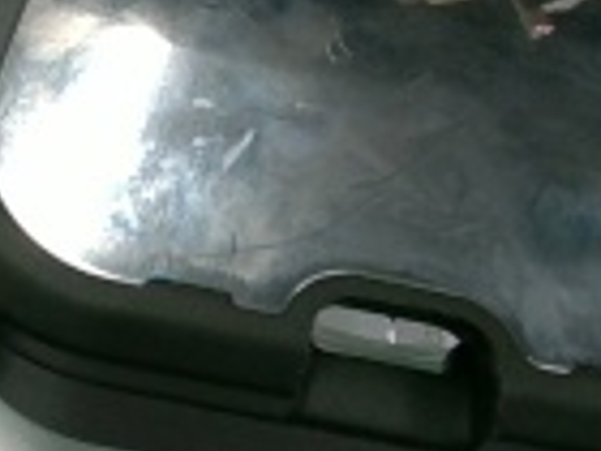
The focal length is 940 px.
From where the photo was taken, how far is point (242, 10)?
0.256 feet

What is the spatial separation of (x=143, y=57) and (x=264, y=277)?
21 mm

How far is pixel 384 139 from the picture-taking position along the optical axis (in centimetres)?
7.4

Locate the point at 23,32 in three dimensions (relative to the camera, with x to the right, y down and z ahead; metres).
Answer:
(-0.022, -0.016, 0.073)

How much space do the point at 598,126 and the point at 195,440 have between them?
4.2cm

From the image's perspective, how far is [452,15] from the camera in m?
0.081

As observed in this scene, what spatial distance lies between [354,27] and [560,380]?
33mm

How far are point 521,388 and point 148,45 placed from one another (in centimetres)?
3.9

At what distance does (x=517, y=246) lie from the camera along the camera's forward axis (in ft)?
0.236

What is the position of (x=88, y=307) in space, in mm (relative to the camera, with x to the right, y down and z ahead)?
(-15, 6, 63)

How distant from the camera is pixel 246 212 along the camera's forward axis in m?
0.069

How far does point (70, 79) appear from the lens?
0.235 feet

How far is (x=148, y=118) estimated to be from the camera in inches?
2.82

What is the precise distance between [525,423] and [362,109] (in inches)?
1.06

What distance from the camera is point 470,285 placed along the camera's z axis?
7.0 cm

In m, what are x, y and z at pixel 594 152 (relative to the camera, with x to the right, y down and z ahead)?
(0.024, -0.006, 0.077)

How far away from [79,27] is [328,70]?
0.81 inches

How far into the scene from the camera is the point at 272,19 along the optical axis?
0.078 meters
